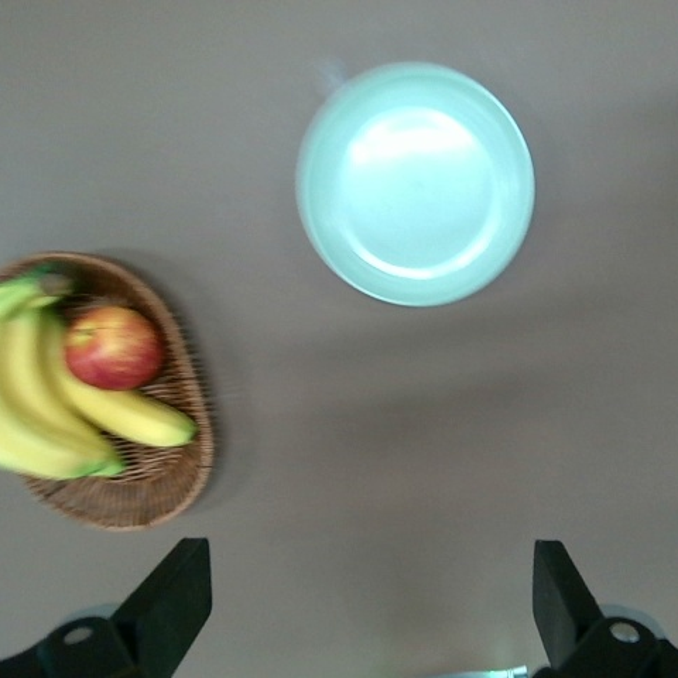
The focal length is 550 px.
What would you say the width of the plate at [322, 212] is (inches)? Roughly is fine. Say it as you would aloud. Eight inches
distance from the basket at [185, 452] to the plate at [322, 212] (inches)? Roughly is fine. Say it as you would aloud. Eleven inches
